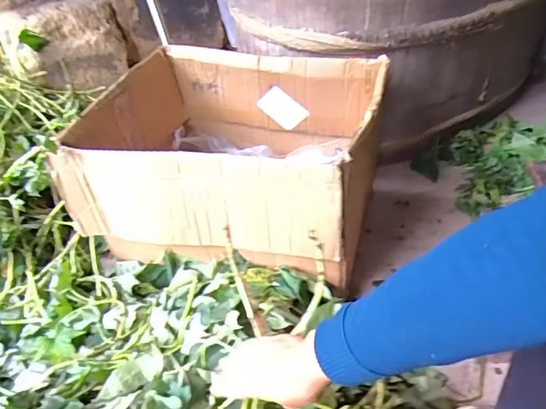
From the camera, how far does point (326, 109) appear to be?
1120mm

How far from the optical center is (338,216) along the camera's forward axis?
77.0cm

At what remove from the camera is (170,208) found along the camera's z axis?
0.824 metres

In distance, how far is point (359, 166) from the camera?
770 mm

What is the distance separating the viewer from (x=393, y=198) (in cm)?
125.2

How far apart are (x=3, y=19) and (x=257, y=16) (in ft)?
2.325

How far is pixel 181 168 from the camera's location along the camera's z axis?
0.795 m

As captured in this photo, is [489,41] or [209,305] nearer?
[209,305]

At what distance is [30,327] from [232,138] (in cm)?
65.8

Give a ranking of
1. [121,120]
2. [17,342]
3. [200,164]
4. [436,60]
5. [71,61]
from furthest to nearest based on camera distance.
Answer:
[71,61] > [436,60] > [121,120] > [17,342] > [200,164]

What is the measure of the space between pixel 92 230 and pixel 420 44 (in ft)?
2.721

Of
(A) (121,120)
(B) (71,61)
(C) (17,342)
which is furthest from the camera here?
(B) (71,61)

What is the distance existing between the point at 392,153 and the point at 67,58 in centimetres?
97.8

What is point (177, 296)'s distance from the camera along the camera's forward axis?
87.8 centimetres

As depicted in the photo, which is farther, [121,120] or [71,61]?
[71,61]

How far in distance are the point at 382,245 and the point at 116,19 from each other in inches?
41.65

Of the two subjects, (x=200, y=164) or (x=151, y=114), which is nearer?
(x=200, y=164)

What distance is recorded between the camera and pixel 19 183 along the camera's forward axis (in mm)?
972

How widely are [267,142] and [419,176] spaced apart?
430mm

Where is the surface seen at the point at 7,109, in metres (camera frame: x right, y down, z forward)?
(-0.682, -0.245, 1.172)

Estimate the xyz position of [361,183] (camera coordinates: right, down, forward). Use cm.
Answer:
(15.0, -3.5, 79.6)

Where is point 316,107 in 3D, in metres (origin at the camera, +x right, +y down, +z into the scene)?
(0.103, -0.233, 1.123)

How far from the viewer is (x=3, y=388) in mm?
822
